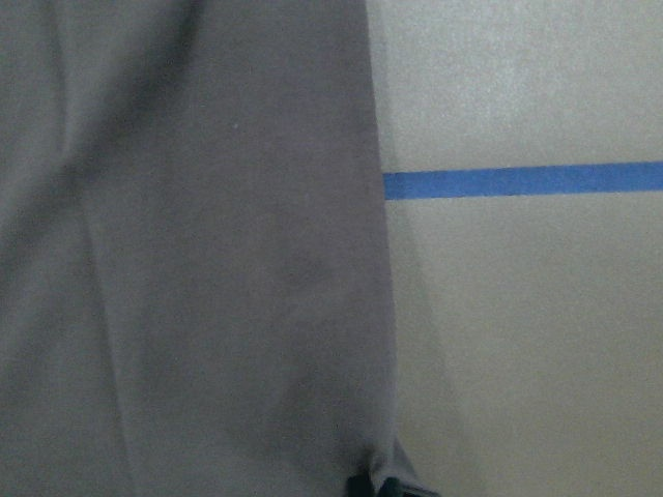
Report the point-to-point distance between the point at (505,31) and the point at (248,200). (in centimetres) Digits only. 11.4
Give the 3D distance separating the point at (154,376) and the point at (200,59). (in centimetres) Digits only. 12.2
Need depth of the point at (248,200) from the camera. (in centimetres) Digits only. 18.1
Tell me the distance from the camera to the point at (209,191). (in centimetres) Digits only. 18.3
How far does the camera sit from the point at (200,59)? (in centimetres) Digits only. 18.4
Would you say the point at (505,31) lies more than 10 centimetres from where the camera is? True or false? True
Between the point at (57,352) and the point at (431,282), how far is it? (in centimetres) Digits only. 14.7
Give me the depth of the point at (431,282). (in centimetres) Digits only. 17.3
